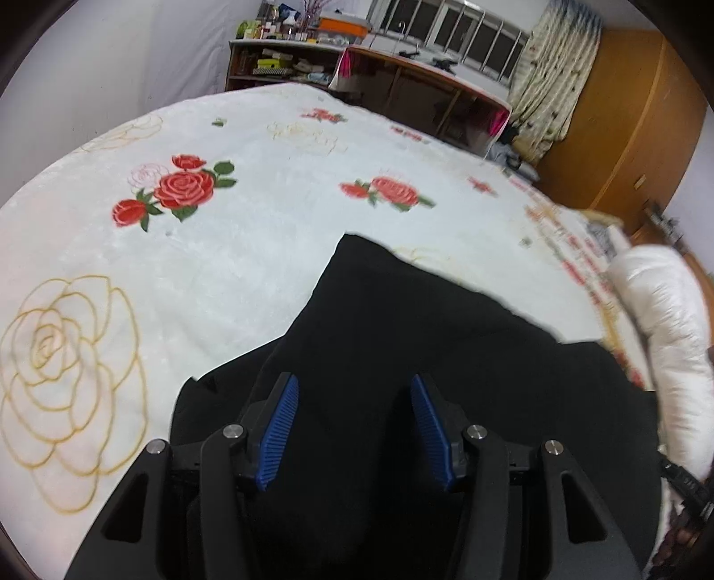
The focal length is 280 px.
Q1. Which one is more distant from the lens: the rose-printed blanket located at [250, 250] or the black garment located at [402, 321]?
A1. The rose-printed blanket

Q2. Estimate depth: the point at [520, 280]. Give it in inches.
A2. 15.4 in

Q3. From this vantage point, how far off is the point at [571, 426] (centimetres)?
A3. 12.0 cm

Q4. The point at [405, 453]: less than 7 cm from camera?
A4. No

